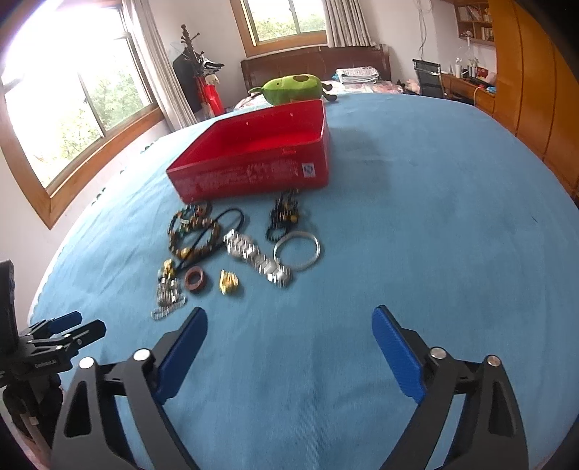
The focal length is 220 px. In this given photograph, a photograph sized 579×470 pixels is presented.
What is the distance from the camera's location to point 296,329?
0.179 m

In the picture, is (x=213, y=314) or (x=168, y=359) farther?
(x=213, y=314)

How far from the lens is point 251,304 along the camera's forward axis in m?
0.203

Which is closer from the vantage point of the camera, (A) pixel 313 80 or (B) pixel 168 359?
(B) pixel 168 359

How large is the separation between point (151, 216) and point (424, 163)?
1.550 ft

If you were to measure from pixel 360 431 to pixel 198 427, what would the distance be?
13.1 centimetres

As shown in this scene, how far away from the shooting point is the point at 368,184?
0.277 m

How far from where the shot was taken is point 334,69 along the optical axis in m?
1.975

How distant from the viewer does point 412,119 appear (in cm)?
40.5

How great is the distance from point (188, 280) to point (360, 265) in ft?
0.606

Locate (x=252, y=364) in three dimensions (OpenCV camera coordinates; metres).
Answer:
(-0.030, 0.098, 0.165)

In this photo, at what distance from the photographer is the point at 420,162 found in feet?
0.952

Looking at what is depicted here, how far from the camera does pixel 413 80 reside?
1823 mm

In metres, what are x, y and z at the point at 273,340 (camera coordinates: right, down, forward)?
(-0.014, 0.080, 0.176)

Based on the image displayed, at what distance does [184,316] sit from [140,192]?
0.405m

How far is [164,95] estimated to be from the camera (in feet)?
4.731

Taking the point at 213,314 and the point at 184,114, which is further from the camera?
the point at 184,114

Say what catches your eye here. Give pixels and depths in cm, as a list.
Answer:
- red box [253, 169]: 28.0 cm
- blue desk [434, 216]: 22.0 cm
